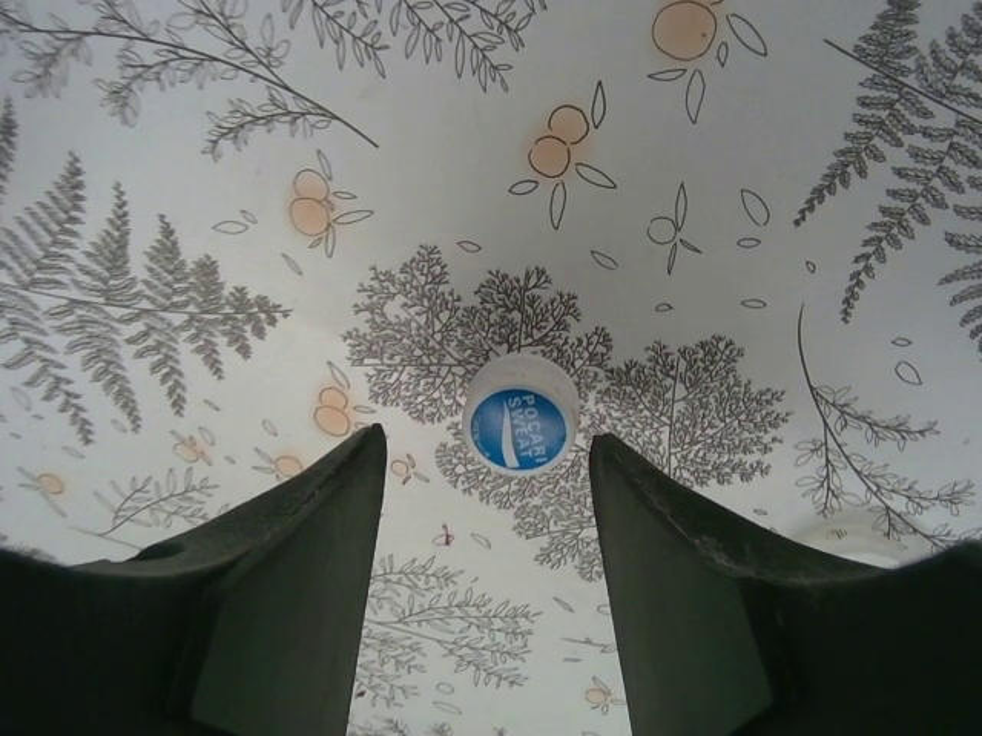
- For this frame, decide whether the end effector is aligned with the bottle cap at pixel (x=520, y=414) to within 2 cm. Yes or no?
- Yes.
